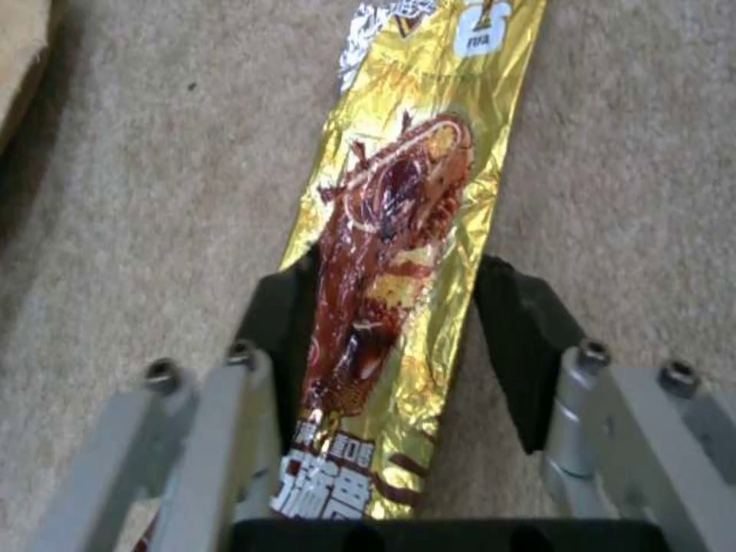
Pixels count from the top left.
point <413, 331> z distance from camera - 13 cm
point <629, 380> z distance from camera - 7 cm
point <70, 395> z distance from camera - 17 cm
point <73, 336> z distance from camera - 17 cm
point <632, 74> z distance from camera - 15 cm
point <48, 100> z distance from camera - 20 cm
